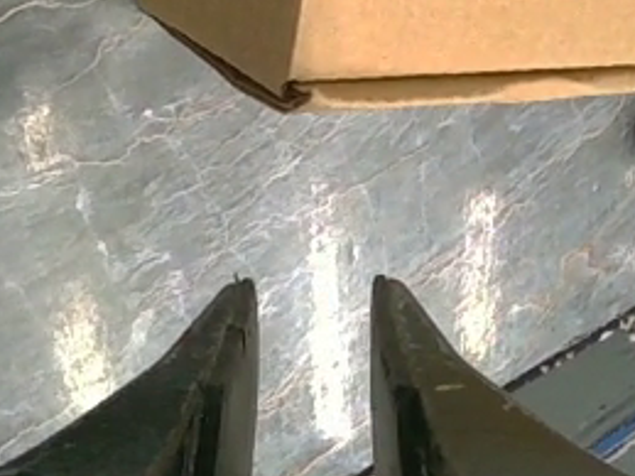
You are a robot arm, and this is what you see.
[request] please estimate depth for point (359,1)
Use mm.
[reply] 134
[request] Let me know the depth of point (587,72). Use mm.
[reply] 169
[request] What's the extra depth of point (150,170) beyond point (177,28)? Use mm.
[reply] 29
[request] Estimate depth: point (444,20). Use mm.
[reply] 144
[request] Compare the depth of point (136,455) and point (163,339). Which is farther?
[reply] point (163,339)
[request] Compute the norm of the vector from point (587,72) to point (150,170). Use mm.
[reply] 84
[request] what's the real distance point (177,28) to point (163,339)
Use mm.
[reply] 78
